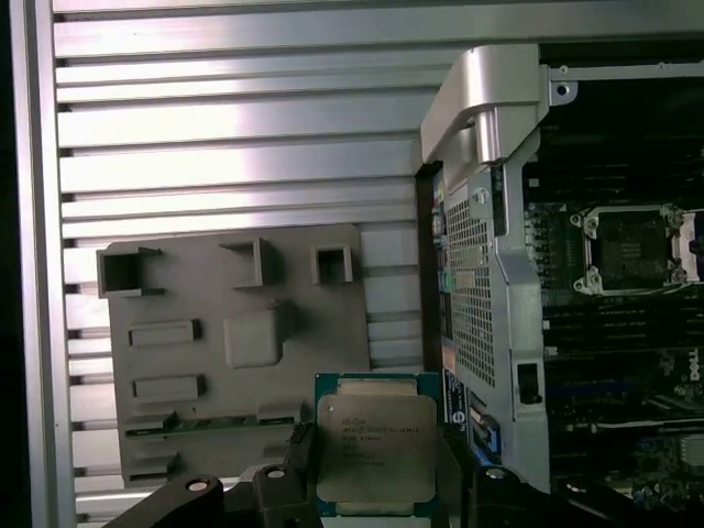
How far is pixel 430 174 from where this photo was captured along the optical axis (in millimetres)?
358

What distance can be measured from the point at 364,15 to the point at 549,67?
0.741 feet

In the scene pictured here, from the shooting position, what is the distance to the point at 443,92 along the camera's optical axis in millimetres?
254

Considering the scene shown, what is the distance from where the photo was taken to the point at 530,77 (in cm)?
21.3

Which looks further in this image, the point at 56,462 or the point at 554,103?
the point at 56,462

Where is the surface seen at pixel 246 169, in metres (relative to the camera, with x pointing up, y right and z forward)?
(0.087, -0.091, 0.380)

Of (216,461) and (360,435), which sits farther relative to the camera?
(216,461)

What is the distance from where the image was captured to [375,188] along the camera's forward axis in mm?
382

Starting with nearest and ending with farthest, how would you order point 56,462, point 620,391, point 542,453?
point 542,453 < point 620,391 < point 56,462

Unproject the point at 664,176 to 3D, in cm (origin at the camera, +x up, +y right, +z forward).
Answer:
(7.9, 26.6, 36.5)

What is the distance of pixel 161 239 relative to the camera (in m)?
0.374

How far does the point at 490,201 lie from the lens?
0.228m

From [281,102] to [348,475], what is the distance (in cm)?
32.2

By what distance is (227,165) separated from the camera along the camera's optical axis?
14.97 inches

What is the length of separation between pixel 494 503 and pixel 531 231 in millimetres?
304

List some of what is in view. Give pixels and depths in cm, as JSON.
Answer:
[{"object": "cpu", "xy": [373, 439], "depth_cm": 15.3}, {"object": "fixture block", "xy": [230, 352], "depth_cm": 23.3}, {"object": "socket", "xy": [634, 249], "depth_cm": 36.5}]

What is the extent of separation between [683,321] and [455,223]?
0.229 meters

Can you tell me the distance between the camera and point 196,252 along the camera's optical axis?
1.223 feet
